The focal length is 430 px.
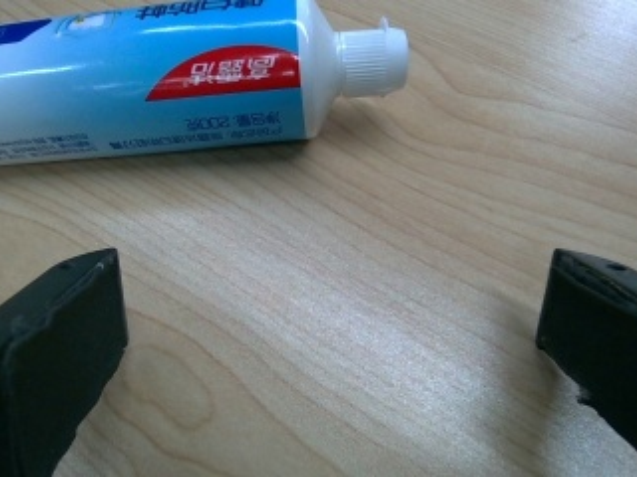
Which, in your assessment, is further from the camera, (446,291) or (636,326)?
(446,291)

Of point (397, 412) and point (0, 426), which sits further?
point (397, 412)

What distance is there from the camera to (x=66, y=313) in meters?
0.07

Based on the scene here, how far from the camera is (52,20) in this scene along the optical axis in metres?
0.11

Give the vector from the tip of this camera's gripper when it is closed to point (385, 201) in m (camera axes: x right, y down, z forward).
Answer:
(0.016, -0.017, 0.008)

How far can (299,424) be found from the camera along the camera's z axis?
0.308ft

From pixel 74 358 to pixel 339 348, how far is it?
0.185 ft

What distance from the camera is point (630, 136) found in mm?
132

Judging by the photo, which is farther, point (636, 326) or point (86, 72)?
point (86, 72)

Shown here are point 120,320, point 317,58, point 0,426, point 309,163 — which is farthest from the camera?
point 309,163

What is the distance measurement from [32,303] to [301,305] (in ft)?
0.19

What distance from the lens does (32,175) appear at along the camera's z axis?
124mm

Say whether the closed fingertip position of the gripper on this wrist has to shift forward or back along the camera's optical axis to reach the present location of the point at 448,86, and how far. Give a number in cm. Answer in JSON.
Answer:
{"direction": "forward", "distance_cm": 2.9}

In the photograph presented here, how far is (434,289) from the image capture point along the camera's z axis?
0.357 ft

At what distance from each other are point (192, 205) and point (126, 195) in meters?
0.02

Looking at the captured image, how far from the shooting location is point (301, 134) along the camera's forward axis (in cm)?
11.5

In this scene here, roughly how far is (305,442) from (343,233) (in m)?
0.05

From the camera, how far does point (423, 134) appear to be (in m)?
0.13

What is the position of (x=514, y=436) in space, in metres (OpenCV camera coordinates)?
(0.041, 0.042, 0.094)

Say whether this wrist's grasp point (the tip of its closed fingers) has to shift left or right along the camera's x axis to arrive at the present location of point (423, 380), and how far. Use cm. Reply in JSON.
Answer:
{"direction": "right", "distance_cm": 2.2}

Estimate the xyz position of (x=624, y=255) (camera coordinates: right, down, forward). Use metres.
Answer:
(0.077, 0.004, 0.114)

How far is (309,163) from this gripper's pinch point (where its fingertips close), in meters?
0.03

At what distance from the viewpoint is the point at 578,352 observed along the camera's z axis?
7.8cm

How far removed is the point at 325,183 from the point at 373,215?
17mm

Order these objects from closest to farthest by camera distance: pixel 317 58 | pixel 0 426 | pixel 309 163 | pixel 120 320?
pixel 0 426 → pixel 120 320 → pixel 317 58 → pixel 309 163

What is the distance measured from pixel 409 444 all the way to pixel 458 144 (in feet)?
0.28

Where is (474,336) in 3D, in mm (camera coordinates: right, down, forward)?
(36, 23, 103)
